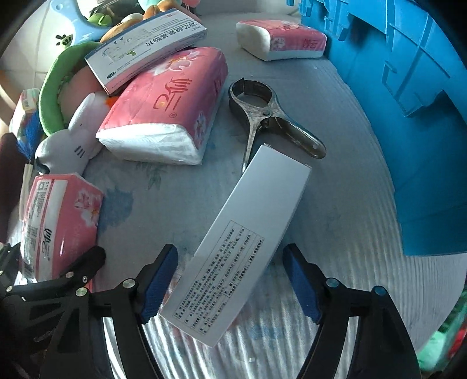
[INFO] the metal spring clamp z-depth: 13.2 centimeters
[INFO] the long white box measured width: 3.9 centimeters
